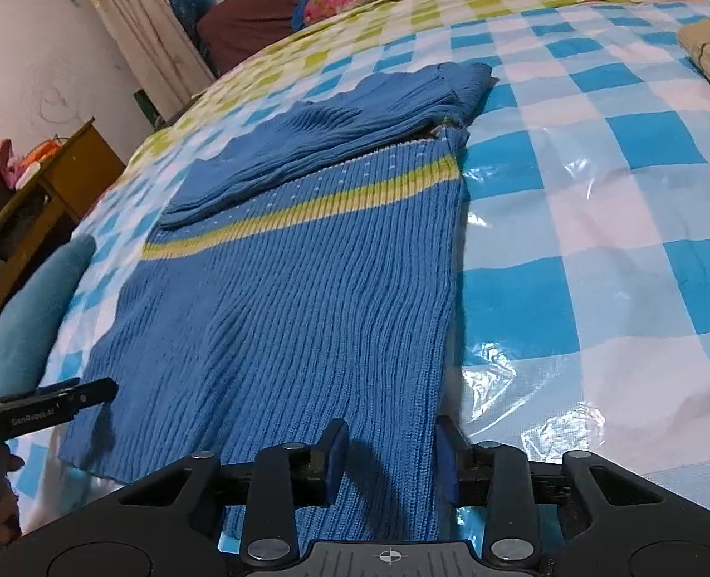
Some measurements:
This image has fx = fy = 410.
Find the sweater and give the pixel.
(291, 288)
